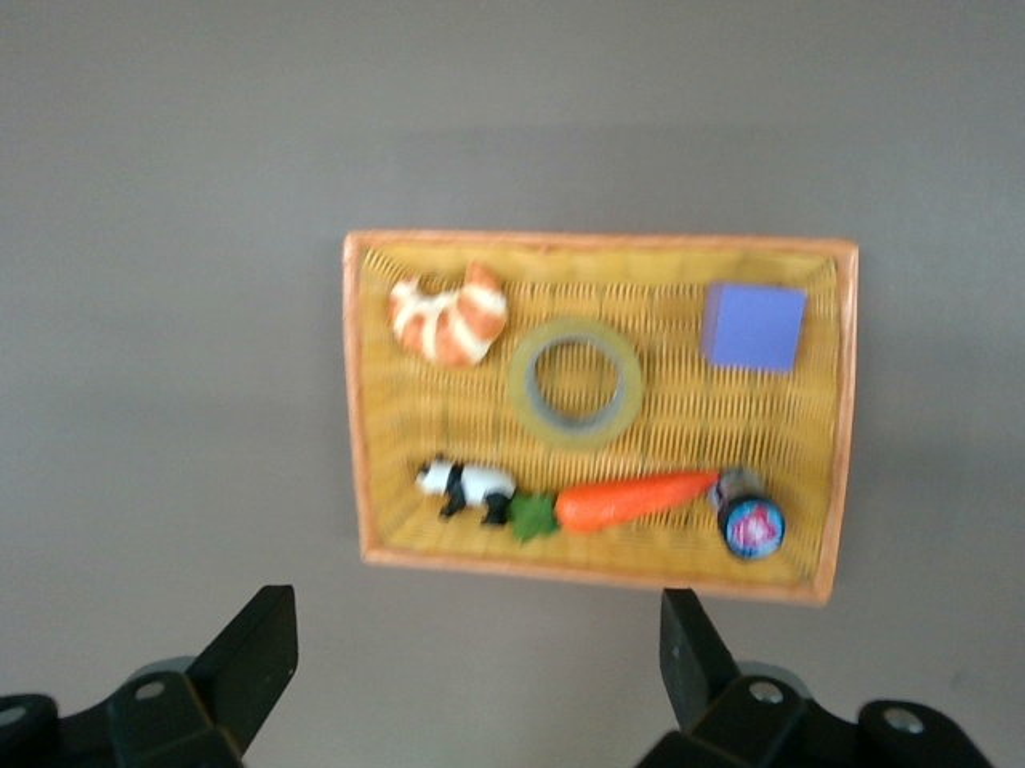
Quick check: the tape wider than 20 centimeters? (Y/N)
N
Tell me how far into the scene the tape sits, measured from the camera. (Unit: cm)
approx. 53.5 centimeters
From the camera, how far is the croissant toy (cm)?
approx. 51.3 centimeters
